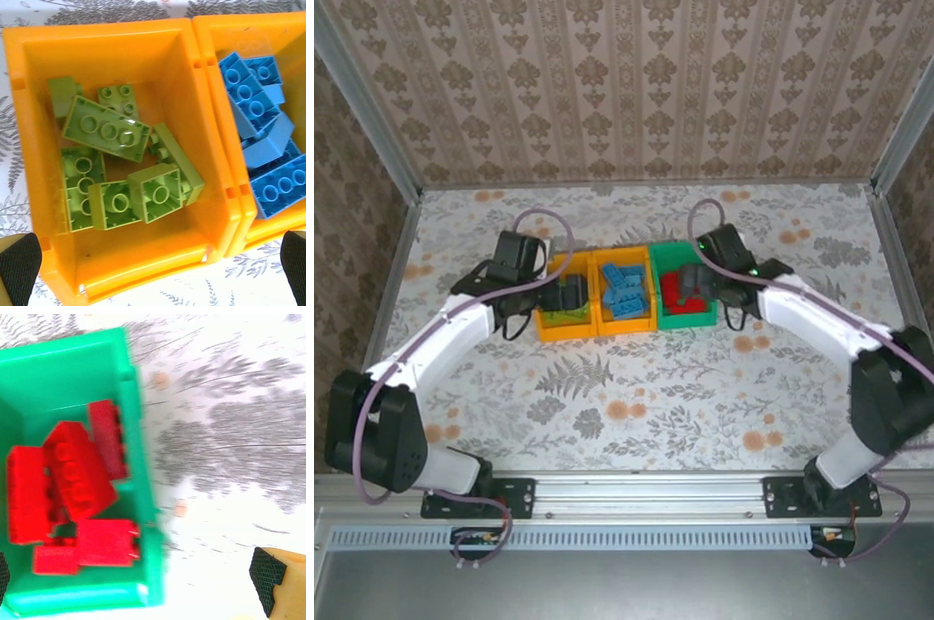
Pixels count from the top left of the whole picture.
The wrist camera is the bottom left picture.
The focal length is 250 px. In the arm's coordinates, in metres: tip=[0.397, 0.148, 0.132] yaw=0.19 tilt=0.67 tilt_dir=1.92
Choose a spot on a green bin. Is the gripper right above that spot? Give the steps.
Green bin: at (132, 409)
Spot straight below the gripper: (138, 549)
Gap right in the image ≈ 0.000 m
Gap up in the image ≈ 0.077 m
Image right, in the arm's axes = (cos(yaw), sin(yaw)) = (cos(0.19), sin(0.19)) = (0.982, 0.189)
Image up, in the arm's axes = (-sin(yaw), cos(yaw)) = (-0.189, 0.982)
Move = gap right * image right + gap up * image up = 0.000 * (0.982, 0.189) + 0.077 * (-0.189, 0.982) = (-0.015, 0.076) m
Target = tip + move = (0.397, 0.148) + (-0.015, 0.076) = (0.382, 0.224) m
Length of the move = sqrt((-0.015)^2 + 0.076^2) = 0.077 m
Lined up (within 0.02 m)? 0.077 >= 0.02, so no
